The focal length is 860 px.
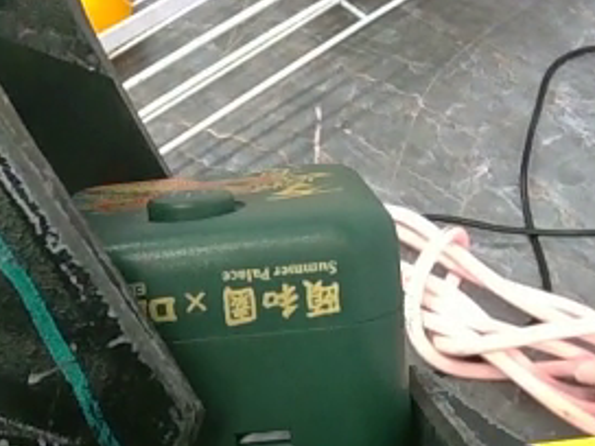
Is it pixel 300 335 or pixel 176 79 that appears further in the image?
pixel 176 79

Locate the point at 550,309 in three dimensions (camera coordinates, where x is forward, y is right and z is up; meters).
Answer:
(0.376, 0.109, -0.038)

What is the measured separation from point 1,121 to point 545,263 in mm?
361

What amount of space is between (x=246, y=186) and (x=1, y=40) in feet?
0.23

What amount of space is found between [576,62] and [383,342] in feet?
1.39

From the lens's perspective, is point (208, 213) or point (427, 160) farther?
point (427, 160)

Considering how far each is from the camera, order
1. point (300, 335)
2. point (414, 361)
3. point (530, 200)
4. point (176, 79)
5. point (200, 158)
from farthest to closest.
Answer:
1. point (176, 79)
2. point (200, 158)
3. point (530, 200)
4. point (414, 361)
5. point (300, 335)

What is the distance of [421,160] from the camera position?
0.47 metres

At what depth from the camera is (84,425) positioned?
0.10 m

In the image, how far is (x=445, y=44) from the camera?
1.698 feet

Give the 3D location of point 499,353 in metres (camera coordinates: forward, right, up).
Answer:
(0.354, 0.082, -0.054)

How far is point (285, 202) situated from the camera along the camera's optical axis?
11.9cm

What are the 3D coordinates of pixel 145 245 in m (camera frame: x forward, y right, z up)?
(0.112, -0.020, -0.003)

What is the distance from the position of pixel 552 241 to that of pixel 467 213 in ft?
0.14

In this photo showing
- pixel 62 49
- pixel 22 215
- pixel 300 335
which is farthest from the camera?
pixel 62 49

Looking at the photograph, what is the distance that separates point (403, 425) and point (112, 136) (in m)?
0.09

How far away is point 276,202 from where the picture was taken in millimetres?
119

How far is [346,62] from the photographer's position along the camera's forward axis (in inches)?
20.34

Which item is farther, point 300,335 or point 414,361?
point 414,361

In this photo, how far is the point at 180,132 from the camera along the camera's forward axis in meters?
0.49

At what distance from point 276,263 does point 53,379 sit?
0.03 meters

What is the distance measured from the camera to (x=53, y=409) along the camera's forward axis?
0.324 feet

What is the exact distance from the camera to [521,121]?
0.48m
